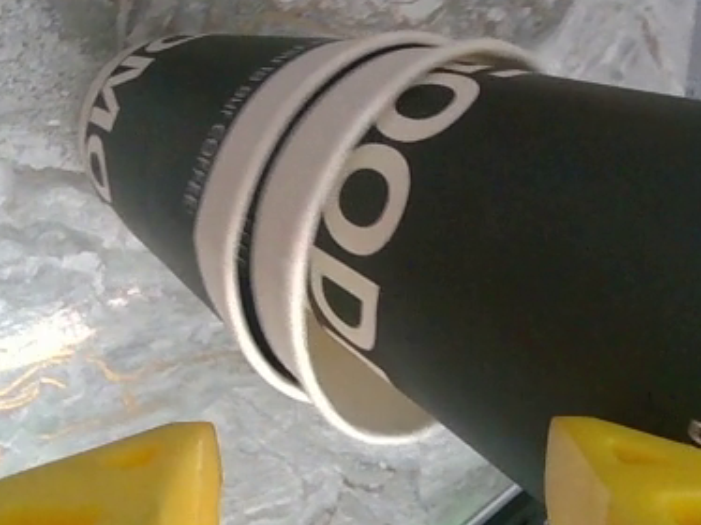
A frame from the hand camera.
Question: Which way should the gripper move sideways to get away from the black cup, left or right?
Answer: Left

Question: As seen in this image, should the gripper go down or up to line up with the black cup?
Answer: Up

